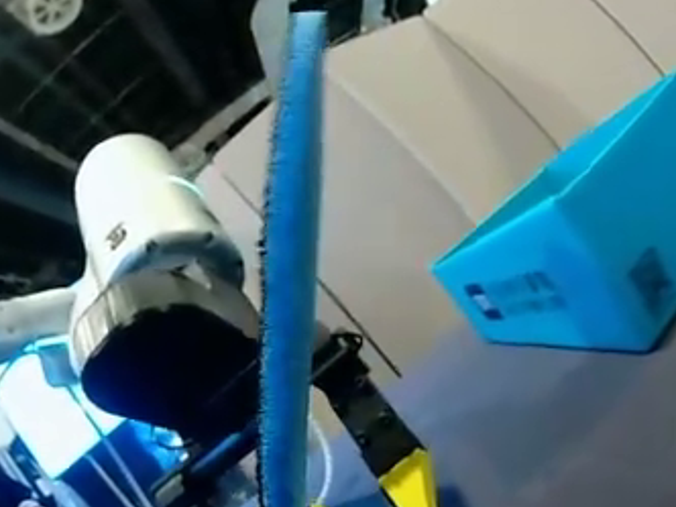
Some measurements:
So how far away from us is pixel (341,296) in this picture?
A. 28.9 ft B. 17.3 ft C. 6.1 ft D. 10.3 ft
C. 6.1 ft
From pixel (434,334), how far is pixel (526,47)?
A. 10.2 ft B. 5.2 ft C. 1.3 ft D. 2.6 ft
B. 5.2 ft
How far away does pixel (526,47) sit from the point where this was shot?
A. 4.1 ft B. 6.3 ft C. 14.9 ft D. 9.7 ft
B. 6.3 ft
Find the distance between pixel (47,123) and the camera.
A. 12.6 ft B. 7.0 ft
A. 12.6 ft
